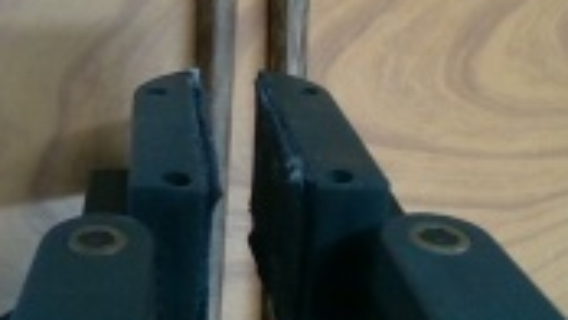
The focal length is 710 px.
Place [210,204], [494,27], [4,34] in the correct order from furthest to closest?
[494,27] → [4,34] → [210,204]

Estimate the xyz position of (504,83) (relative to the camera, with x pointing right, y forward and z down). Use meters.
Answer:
(0.052, 0.180, -0.019)

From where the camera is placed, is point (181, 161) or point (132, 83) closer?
point (181, 161)

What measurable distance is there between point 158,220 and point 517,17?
13.3 cm

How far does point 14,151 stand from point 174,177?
3.8 centimetres

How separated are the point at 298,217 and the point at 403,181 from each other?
8.2cm

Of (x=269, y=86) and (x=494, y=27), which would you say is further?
(x=494, y=27)

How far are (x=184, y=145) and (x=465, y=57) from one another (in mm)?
103

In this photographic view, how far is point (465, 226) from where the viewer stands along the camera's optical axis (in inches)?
3.13

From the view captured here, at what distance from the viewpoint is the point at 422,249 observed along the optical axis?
0.245 feet

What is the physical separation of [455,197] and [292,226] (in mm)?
98

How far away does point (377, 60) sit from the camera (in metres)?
0.150

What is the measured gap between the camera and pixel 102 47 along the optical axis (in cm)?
11.0

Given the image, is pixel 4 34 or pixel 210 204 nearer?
pixel 210 204

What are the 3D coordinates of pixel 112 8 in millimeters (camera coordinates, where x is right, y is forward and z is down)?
(-28, 110, -24)

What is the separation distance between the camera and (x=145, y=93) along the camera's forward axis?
0.343ft

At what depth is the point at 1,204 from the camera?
102 millimetres

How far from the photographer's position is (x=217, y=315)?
13.0 centimetres

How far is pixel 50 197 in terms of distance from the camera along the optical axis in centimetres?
10.7

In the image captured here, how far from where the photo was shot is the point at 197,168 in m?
0.079

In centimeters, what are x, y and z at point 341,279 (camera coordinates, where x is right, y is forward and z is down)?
(0.6, 8.2, 1.3)

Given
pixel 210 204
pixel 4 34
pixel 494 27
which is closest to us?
pixel 210 204
